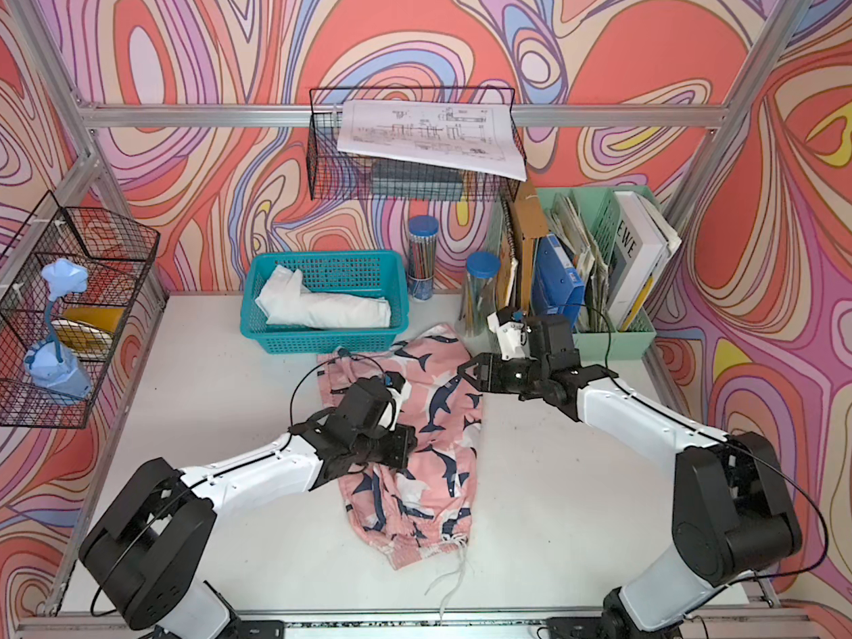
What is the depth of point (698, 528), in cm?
47.9
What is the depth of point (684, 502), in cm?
48.2
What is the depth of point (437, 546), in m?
0.83
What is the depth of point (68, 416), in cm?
68.2
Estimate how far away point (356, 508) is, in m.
0.87
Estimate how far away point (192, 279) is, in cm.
123.2
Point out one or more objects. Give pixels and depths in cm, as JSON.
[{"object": "white yellow book", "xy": [646, 241], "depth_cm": 94.4}, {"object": "white folded cloth", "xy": [284, 299], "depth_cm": 111.7}, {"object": "blue lid pencil tube", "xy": [423, 242], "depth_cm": 109.3}, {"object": "stack of worn papers", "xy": [596, 310], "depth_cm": 102.0}, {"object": "black wire side basket", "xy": [53, 330], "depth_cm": 71.5}, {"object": "yellow item in basket", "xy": [90, 331], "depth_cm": 71.8}]
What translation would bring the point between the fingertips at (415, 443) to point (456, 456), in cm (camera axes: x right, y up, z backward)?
7.7, -3.2, -4.1
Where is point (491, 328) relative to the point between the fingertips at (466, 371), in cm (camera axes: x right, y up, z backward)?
3.1, 7.9, 5.9
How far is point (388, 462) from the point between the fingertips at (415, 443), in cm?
10.5
